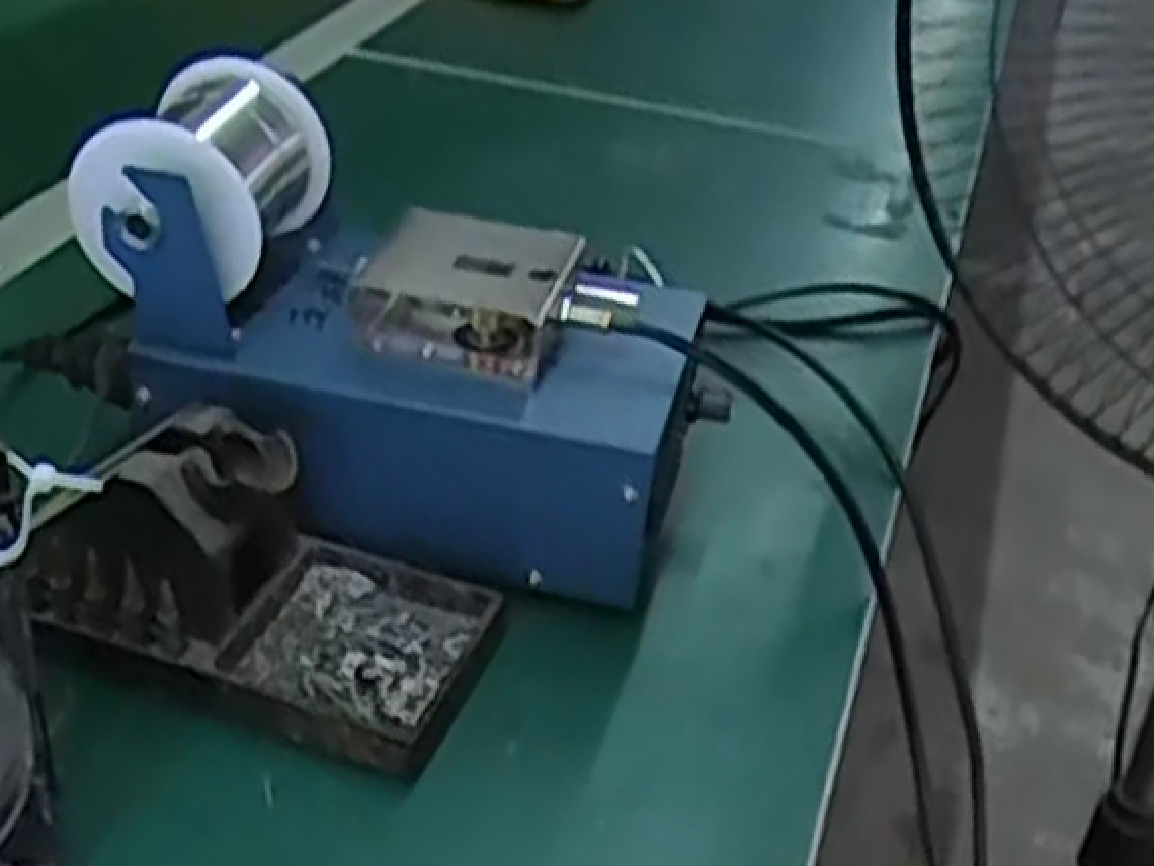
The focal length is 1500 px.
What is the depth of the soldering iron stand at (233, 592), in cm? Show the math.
Edge pixels: (56, 494), (450, 723)
Real size ~ 14.0 cm
Size in pixels = sqrt((450 - 56)**2 + (723 - 494)**2) = 456 px
Depth = focal length * real size / size in pixels = 1500 * 14.0 / 456 = 46.1 cm
